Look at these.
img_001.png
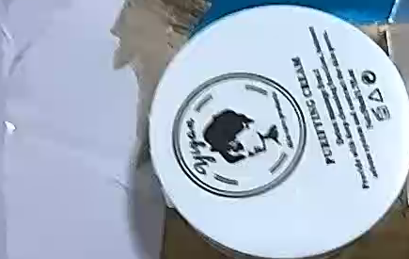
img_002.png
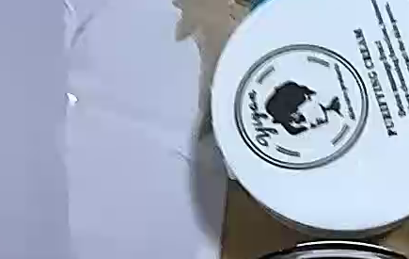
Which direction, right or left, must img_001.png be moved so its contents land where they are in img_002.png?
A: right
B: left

A

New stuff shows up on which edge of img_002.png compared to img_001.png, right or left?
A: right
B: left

B

